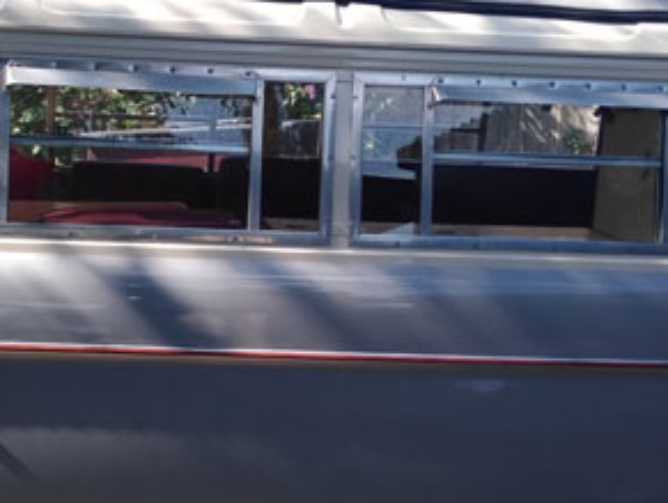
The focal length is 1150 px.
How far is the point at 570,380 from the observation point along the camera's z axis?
3.66 metres

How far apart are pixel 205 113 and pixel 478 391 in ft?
3.99

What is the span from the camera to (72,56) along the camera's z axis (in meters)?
3.47

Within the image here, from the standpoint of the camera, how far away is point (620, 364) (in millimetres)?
3669

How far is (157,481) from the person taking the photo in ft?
11.6

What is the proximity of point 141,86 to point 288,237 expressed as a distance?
2.16ft

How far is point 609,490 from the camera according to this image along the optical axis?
3737mm

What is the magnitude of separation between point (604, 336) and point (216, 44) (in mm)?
1501

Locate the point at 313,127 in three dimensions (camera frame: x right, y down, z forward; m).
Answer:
(-0.07, -0.39, 3.65)

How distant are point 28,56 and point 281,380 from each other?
1.26m

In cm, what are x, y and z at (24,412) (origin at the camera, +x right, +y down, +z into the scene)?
(-94, 49, 343)

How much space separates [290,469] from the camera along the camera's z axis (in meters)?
3.58

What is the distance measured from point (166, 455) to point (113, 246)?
67 cm

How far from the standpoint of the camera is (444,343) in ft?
11.8

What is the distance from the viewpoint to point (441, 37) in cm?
366

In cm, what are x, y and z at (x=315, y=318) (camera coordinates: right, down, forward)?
(-6, 20, 353)

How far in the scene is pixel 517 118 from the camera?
12.4 ft

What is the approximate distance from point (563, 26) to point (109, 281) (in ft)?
5.51
